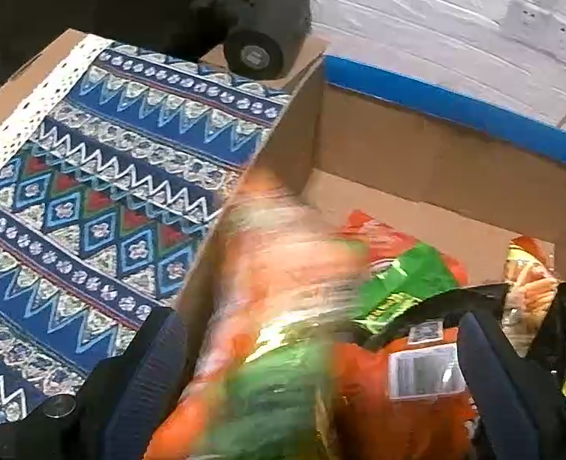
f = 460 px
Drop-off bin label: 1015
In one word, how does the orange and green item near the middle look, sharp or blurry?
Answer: Blurry
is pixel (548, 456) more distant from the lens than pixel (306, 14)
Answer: Nope.
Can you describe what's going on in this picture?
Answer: Dark gripper fingers reach in from the lower edge toward an open box holding shiny, colorful packages. A blurry orange and green item is in front of them, and a blue fabric with geometric patterns lies to the left. A pale brick wall is visible at the top right.
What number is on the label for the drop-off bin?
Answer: The drop-off bin is labeled 1015.
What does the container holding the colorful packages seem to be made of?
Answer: It seems to be made of brown cardboard.
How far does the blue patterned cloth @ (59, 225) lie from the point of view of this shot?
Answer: Approximately 33.3 centimeters.
